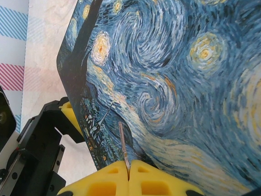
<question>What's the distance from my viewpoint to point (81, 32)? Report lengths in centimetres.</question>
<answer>About 14.8 cm.</answer>
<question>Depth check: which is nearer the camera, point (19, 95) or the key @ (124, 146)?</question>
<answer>The key @ (124, 146).</answer>
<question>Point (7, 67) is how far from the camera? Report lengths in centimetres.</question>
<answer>About 59.0 cm.</answer>
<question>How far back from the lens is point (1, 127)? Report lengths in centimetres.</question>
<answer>About 14.4 cm.</answer>
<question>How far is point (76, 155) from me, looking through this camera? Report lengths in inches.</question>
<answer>About 11.8 in.</answer>
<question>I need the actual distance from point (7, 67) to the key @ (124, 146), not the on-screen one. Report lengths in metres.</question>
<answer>About 0.650 m.</answer>
